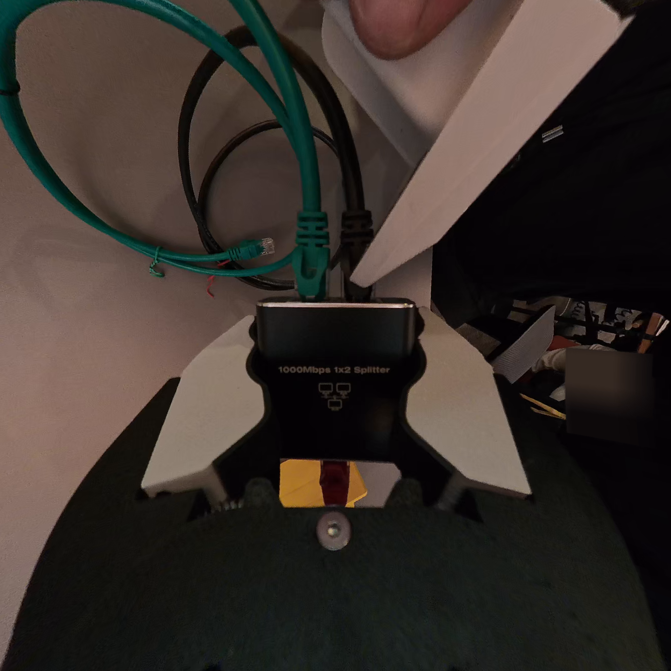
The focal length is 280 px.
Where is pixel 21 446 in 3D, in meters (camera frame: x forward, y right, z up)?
(0.221, -0.246, -0.087)

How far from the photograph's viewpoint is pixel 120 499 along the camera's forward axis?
5.7 centimetres

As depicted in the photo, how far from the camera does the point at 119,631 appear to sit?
0.127 feet

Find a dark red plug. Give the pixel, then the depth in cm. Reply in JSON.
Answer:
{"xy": [333, 483], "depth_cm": 11.5}

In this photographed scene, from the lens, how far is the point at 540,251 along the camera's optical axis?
321 millimetres

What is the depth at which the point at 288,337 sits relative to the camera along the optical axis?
0.09m

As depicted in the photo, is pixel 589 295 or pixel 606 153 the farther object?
pixel 589 295

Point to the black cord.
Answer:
(357, 232)

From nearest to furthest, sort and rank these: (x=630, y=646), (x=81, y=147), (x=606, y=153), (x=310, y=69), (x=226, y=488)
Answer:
1. (x=630, y=646)
2. (x=226, y=488)
3. (x=310, y=69)
4. (x=81, y=147)
5. (x=606, y=153)

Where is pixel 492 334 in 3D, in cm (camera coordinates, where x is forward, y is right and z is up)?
(58.4, 32.7, 0.3)

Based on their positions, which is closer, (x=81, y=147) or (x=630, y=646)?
(x=630, y=646)

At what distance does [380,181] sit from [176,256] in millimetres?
221

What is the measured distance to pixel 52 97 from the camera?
0.17 metres

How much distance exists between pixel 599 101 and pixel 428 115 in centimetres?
29.3

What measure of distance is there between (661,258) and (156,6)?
381mm

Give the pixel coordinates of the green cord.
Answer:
[312, 250]

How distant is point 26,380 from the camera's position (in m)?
0.21

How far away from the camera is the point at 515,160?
29.0 centimetres

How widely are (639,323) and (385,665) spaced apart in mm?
2215

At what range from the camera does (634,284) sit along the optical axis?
270 mm

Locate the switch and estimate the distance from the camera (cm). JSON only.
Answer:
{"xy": [334, 381], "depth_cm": 9.5}
